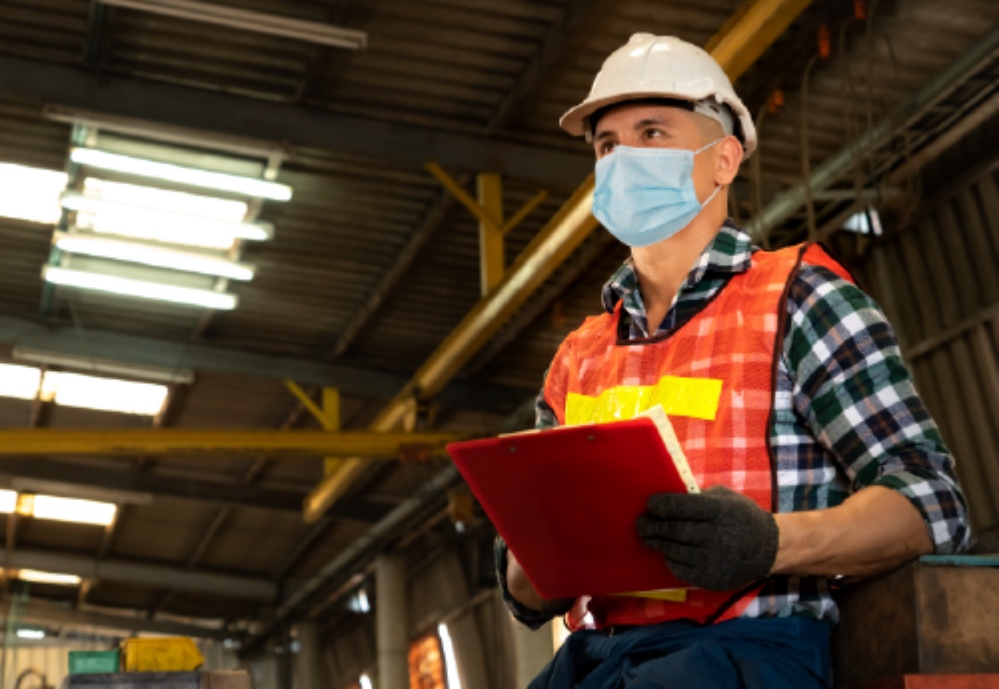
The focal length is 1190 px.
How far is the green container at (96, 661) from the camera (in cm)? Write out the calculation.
Edges: (68, 662), (119, 661)
Physical span ≈ 30.8 cm
Apparent span = sqrt((119 - 68)^2 + (662 - 661)^2) = 51 px
Distance = focal length * physical span / apparent span = 1190 * 30.8 / 51 = 718.7 cm
